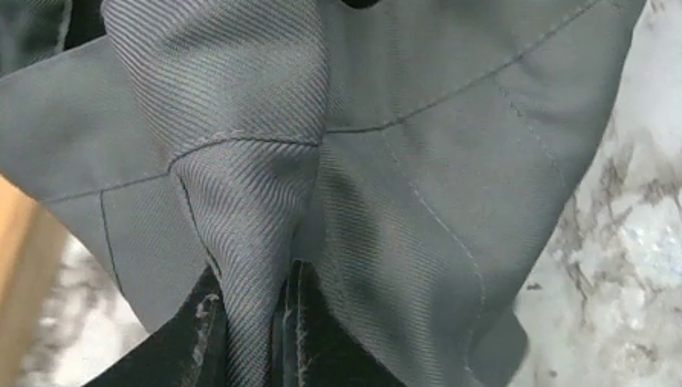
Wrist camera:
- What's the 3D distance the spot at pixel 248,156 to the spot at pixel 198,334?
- 1.2 inches
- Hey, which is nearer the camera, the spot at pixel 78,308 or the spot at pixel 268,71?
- the spot at pixel 268,71
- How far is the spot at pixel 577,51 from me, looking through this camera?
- 7.3 inches
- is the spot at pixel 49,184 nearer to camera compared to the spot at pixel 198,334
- nope
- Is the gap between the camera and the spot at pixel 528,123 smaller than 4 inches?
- nope
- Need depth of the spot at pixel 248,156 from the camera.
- 4.4 inches
